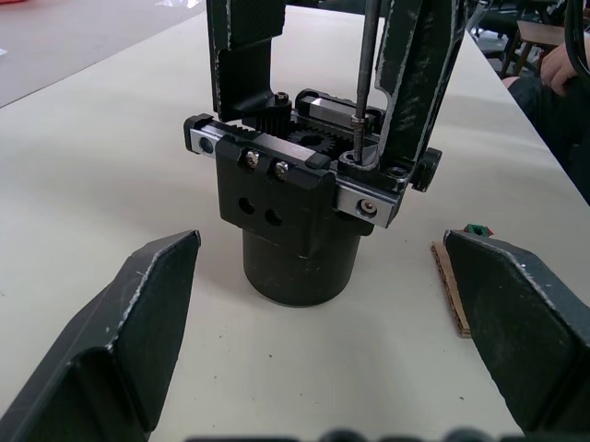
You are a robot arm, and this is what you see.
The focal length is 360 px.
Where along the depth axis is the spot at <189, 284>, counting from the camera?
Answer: From the lens, the spot at <189, 284> is about 3.6 in away.
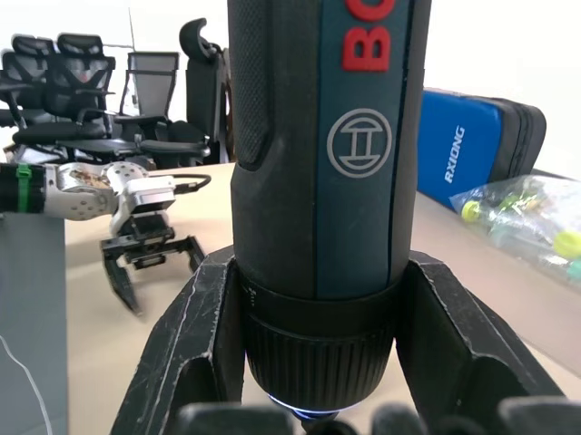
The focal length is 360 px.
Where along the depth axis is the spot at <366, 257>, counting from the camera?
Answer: From the lens, the spot at <366, 257> is about 2.6 in away.
